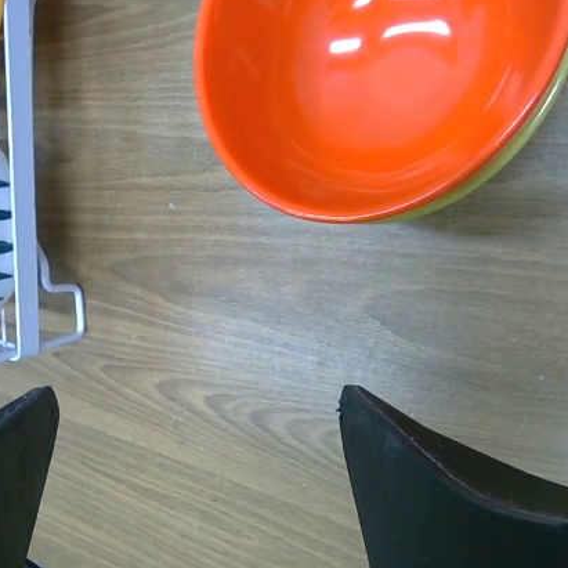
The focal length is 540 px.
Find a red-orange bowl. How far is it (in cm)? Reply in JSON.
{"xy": [350, 107], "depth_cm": 18.5}
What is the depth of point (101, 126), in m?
0.313
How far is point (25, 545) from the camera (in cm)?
12.5
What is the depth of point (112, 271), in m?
0.329
